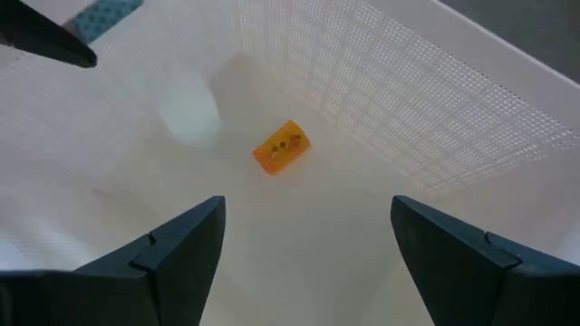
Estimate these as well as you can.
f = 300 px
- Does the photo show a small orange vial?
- Yes
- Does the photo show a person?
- No
